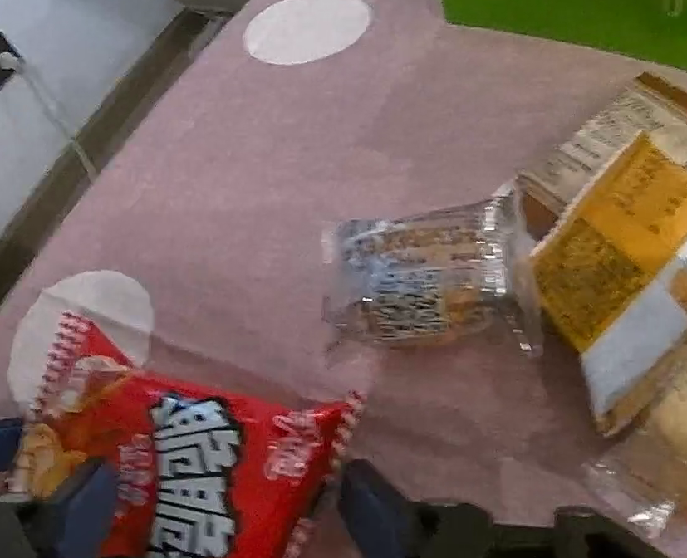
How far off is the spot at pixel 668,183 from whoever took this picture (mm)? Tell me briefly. The camera is 152 millimetres from the spot at pixel 668,183.
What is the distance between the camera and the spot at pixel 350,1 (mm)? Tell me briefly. The depth is 316 millimetres.
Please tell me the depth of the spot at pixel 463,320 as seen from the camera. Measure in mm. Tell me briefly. It's about 168 millimetres away.
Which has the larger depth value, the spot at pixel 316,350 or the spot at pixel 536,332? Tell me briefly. The farther one is the spot at pixel 316,350.
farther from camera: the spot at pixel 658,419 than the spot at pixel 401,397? No.
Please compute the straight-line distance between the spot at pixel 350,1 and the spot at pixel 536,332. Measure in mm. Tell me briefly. Estimated: 231 millimetres.
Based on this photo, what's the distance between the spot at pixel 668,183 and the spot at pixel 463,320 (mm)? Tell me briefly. They're about 70 millimetres apart.
